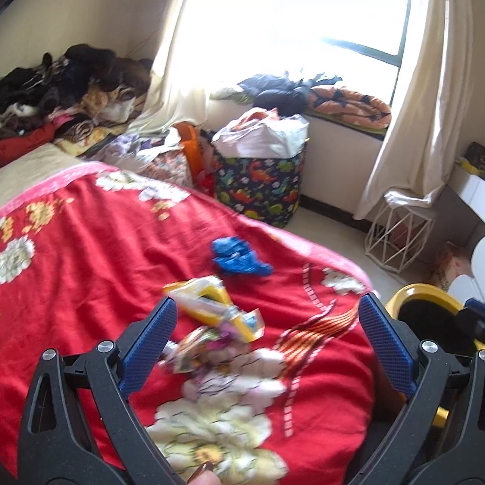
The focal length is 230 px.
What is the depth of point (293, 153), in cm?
111.3
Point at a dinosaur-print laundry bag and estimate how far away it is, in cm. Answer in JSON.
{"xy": [262, 189], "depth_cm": 118.4}
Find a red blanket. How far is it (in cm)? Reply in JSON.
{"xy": [75, 261], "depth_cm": 24.4}
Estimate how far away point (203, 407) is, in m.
0.162
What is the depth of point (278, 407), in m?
0.177
